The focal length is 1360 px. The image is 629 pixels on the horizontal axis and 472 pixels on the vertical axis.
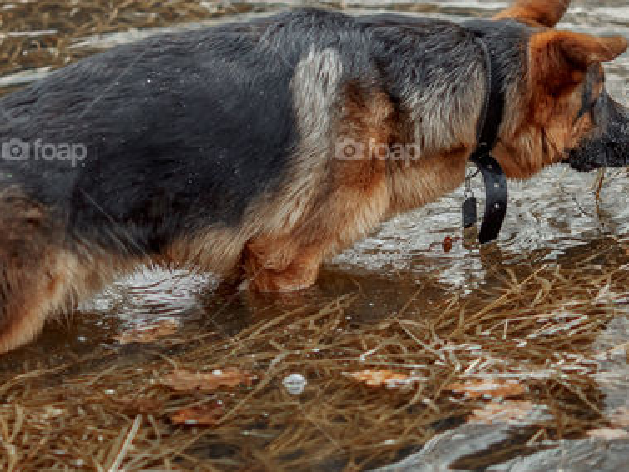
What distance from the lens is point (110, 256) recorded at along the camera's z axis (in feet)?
18.1

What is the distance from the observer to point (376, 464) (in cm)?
499

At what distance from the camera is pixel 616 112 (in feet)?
21.3

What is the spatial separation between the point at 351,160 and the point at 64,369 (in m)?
1.50

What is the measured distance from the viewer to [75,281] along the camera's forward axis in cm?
548

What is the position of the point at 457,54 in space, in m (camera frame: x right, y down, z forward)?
(0.65, -0.82, 6.06)

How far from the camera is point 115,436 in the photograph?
5198mm

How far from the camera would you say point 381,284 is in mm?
6323

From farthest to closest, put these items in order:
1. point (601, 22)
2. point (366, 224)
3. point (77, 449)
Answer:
1. point (601, 22)
2. point (366, 224)
3. point (77, 449)

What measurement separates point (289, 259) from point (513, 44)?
1435 mm

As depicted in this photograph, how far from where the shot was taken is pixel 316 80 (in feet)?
19.2

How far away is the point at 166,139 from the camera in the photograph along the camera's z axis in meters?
5.54

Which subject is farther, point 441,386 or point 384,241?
point 384,241

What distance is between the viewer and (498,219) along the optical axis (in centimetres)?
616

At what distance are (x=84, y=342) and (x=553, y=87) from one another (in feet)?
7.90

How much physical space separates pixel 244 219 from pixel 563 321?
4.73ft

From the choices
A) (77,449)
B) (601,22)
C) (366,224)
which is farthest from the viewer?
(601,22)

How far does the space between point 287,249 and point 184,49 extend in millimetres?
980

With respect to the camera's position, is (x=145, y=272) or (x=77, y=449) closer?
(x=77, y=449)

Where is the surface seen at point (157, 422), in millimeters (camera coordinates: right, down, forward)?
(-605, 720, 5283)

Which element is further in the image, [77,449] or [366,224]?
[366,224]

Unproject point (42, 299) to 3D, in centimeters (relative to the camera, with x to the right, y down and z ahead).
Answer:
(-108, 25, 541)

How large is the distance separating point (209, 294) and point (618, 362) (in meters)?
1.92
